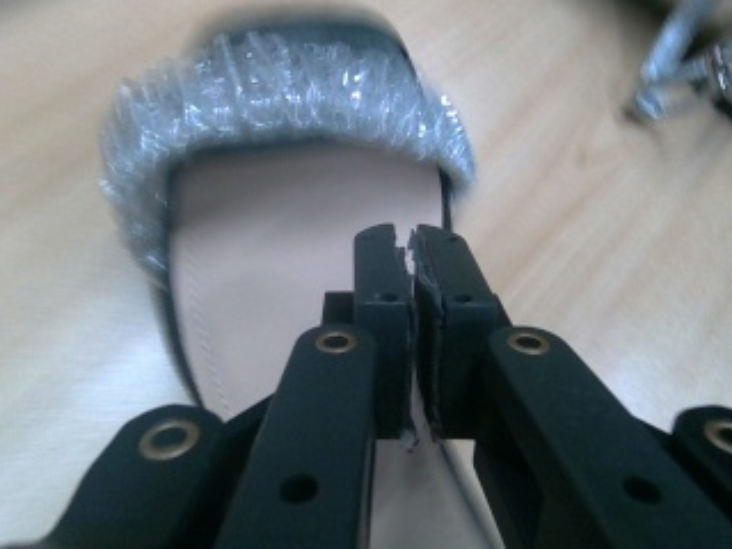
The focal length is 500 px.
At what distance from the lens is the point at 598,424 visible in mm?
60

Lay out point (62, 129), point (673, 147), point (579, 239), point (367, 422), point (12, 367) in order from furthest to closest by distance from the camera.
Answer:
point (673, 147) → point (579, 239) → point (62, 129) → point (12, 367) → point (367, 422)

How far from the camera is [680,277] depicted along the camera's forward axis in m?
0.179

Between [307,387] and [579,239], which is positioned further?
[579,239]

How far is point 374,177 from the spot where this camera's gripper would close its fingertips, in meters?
0.053

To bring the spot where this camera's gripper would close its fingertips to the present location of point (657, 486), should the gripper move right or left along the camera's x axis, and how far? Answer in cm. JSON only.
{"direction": "right", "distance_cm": 2.4}

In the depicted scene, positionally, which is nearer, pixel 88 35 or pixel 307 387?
pixel 307 387

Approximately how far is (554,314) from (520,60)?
107 millimetres

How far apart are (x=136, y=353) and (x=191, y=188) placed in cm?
4.8

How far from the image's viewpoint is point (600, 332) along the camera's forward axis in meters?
0.165

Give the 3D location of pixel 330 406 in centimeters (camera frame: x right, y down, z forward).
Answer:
(-0.5, 1.7, 6.5)

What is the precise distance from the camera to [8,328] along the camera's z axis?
5.22 inches

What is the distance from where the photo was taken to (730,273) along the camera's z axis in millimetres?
184

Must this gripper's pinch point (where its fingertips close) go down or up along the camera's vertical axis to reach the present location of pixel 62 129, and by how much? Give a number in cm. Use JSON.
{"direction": "up", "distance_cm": 4.0}

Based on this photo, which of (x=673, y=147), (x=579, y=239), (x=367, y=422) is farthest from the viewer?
(x=673, y=147)

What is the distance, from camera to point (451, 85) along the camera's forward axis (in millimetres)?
189

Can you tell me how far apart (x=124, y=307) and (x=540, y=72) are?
0.177 m

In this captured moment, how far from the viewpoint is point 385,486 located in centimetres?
13.6

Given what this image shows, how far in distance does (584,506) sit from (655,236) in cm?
16.4

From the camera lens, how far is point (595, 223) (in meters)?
0.180

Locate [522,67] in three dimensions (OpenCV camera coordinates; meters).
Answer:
(0.064, -0.084, 0.199)

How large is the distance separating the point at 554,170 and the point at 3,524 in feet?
0.646

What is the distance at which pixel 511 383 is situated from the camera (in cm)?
6.9

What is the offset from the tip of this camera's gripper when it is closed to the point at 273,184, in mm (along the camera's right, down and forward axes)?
(-33, -21, 36)

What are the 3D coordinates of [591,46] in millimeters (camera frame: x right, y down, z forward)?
(97, -98, 211)

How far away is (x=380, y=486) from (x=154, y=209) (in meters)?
0.095
